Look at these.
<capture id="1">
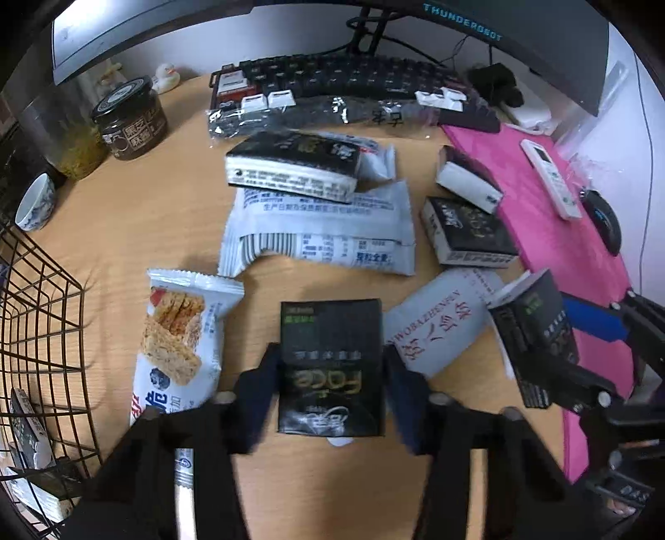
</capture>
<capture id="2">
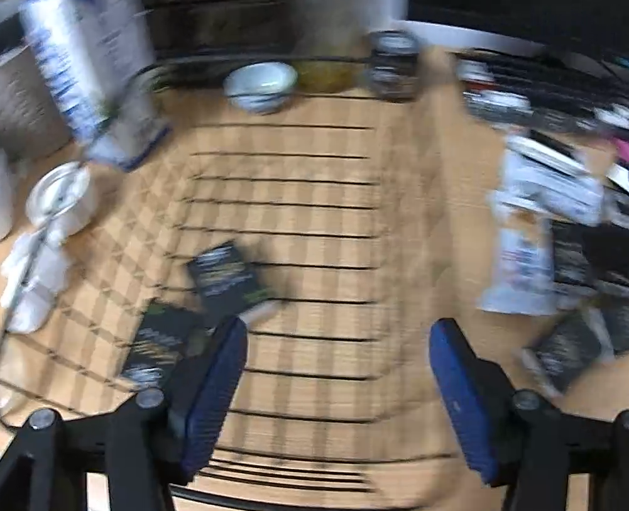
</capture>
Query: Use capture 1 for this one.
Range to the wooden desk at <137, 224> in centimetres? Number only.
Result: 14.3
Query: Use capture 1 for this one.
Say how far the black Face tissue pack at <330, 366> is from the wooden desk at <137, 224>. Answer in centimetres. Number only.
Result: 16.3
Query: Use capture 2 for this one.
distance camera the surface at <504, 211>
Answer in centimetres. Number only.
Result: 28.7
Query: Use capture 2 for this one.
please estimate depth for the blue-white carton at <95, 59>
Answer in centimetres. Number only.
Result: 24.5
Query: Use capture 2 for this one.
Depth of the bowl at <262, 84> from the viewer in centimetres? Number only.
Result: 36.8
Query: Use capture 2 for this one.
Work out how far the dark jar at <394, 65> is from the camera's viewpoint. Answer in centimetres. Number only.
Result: 36.0
